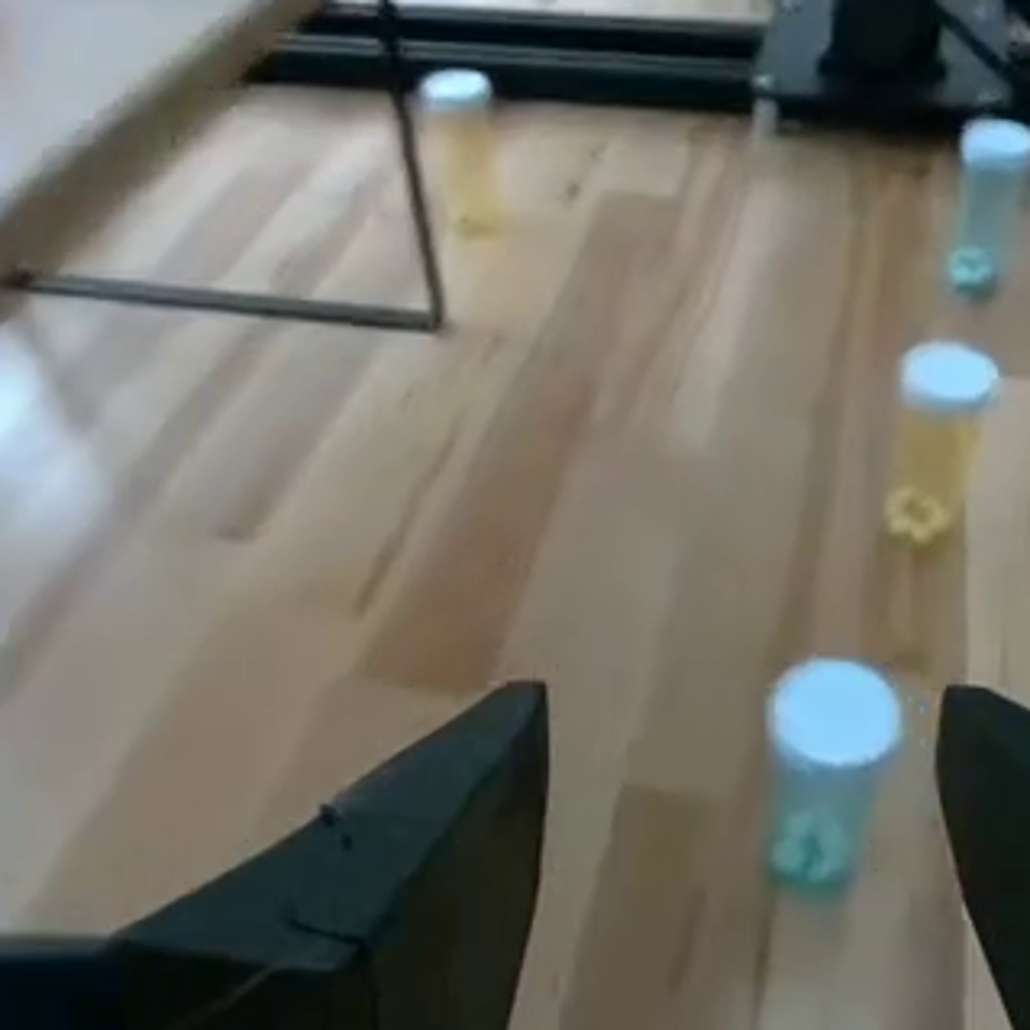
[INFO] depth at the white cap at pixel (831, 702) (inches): 9
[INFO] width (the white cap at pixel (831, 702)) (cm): 3
